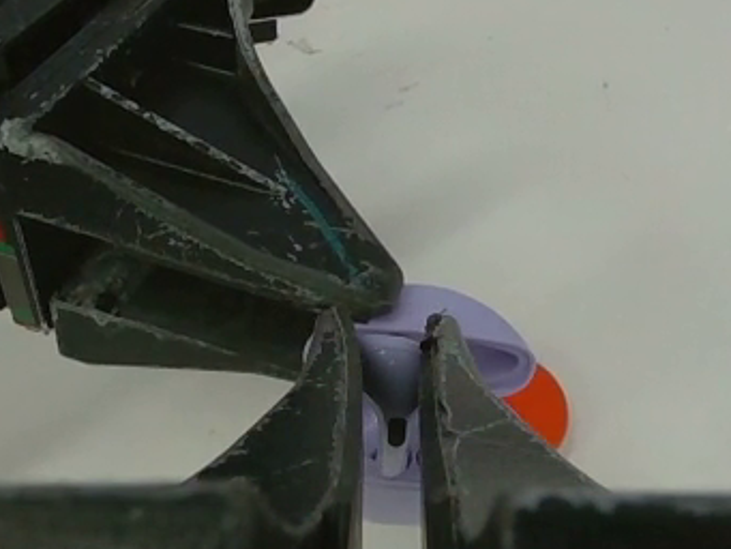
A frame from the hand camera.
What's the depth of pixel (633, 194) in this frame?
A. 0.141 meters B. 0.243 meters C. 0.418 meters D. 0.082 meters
C
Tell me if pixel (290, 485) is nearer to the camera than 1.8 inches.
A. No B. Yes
A
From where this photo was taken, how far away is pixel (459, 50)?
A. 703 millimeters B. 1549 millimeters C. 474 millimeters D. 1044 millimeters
C
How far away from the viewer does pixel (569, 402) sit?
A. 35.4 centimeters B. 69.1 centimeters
A
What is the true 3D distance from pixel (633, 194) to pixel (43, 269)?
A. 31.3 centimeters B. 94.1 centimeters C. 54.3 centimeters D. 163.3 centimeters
A
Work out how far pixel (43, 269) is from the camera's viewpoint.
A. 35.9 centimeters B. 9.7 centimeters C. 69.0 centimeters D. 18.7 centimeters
D
